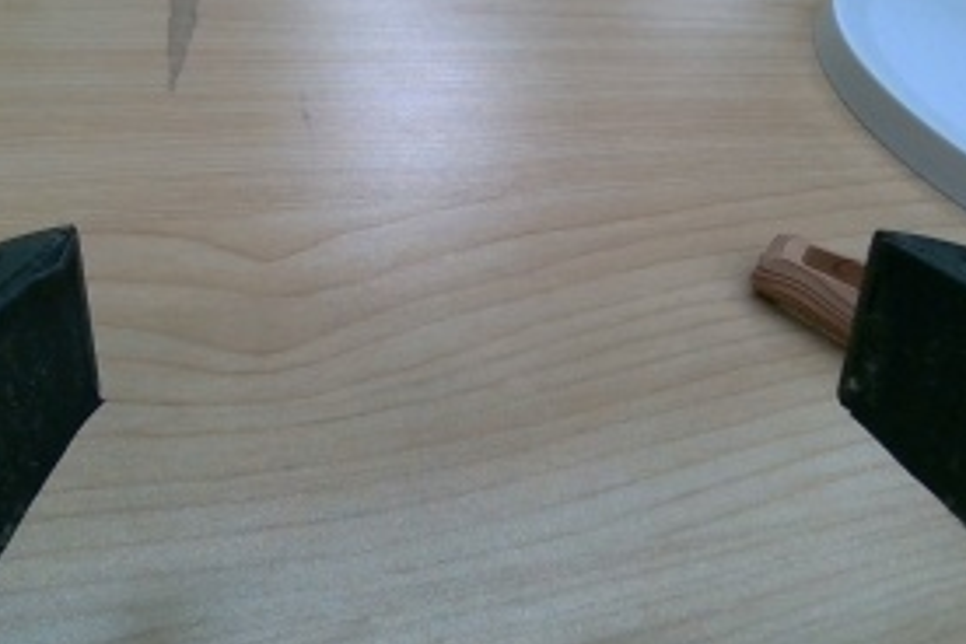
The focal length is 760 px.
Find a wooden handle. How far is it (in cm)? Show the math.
Position in the image: (806, 281)
Opposite edges: (795, 313), (832, 254)
Size in the image = √((832 - 795)² + (313 - 254)²) = 70 px
Real size ≈ 1.5 cm
Distance from the camera = focal length · real size / size in the image = 760 · 1.5 / 70 = 16.3 cm
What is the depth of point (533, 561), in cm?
12.2
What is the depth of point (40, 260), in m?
0.080
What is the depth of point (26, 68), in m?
0.207
